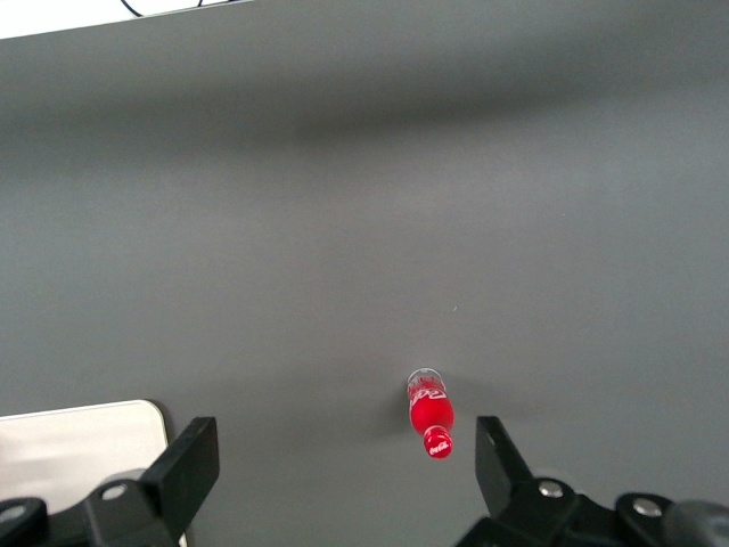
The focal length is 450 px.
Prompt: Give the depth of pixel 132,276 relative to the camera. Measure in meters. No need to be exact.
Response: Close to 0.64 m.

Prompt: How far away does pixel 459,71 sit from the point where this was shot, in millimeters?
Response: Pixel 459,71 sits about 601 mm away.

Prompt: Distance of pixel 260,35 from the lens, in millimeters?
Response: Roughly 601 mm.

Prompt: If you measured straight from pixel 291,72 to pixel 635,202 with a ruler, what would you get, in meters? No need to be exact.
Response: Close to 0.49 m.

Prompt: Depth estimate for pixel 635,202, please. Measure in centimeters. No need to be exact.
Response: 60 cm, roughly.

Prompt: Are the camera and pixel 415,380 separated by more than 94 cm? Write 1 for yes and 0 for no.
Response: 0

